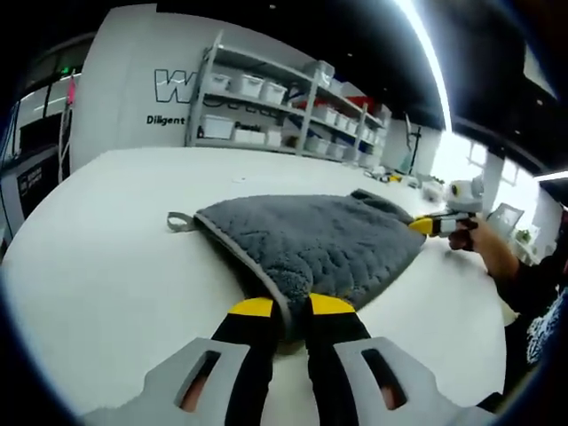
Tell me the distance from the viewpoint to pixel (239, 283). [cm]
14.6 cm

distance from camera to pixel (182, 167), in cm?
44.5 cm

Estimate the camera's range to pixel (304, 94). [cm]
291.2 cm

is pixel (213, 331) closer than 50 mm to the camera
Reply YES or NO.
NO

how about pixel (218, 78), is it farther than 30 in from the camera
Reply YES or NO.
YES

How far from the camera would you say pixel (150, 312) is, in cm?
9.1 cm

